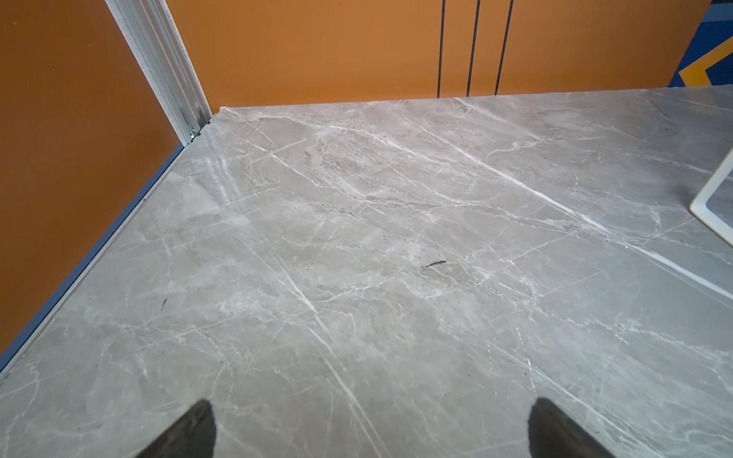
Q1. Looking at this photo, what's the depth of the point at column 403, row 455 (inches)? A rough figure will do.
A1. 6 inches

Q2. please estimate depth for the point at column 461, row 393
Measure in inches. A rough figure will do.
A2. 7 inches

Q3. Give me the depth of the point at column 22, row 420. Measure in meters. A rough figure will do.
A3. 0.18 meters

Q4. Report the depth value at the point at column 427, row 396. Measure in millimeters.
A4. 170 millimeters

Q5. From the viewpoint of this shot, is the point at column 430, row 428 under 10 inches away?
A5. yes

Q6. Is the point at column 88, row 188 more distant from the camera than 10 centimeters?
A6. yes

